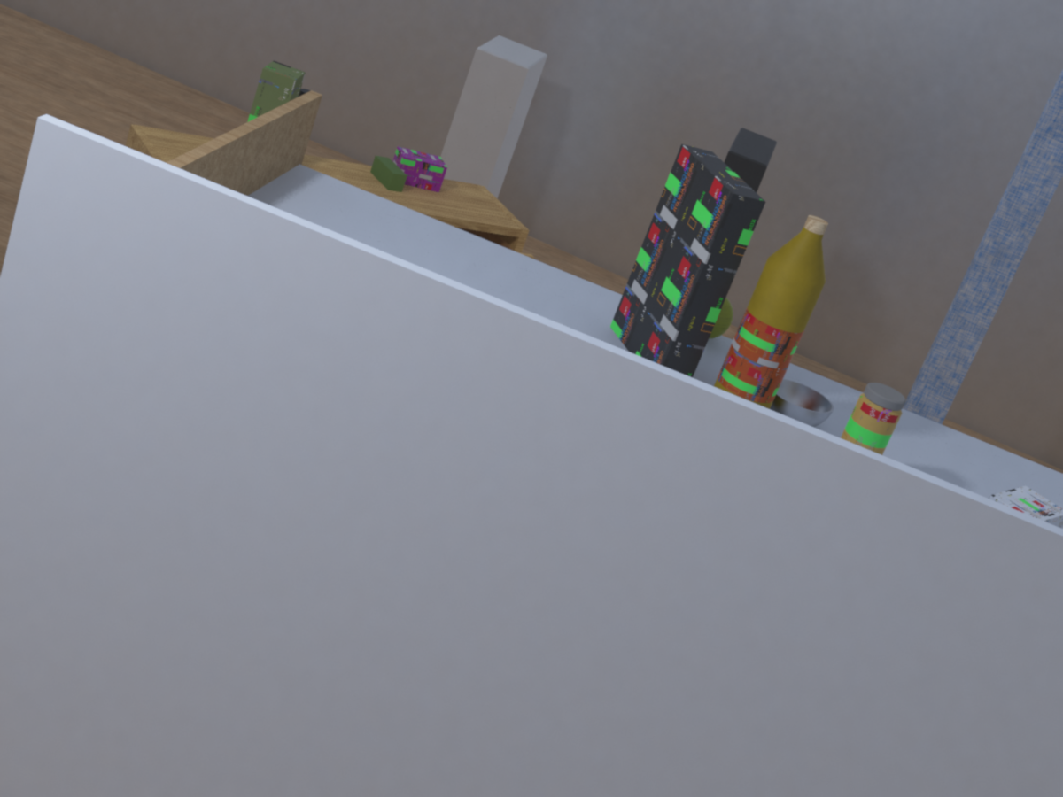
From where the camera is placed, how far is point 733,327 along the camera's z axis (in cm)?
573.4

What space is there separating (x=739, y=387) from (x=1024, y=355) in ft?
10.80

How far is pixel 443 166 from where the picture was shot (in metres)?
3.56

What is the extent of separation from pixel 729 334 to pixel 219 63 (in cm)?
203.3

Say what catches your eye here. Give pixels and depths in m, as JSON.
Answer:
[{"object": "jar", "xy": [874, 417], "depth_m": 2.390}, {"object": "bowl", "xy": [802, 403], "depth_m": 2.586}]

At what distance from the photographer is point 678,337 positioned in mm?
2468

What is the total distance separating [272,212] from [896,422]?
1.01 m

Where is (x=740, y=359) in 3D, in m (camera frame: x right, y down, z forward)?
(0.298, -0.055, 2.452)

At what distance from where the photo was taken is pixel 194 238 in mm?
1839

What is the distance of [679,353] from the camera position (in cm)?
248.3

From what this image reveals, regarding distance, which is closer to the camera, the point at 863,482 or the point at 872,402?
the point at 863,482

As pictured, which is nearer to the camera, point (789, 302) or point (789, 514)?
point (789, 514)

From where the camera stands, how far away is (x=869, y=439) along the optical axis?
94.57 inches

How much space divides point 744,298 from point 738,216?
3337mm

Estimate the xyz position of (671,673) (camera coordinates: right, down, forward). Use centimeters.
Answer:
(15.5, 30.3, 189.1)

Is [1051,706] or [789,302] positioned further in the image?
[789,302]

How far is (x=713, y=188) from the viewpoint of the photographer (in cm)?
243.3

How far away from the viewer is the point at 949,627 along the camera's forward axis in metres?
1.80
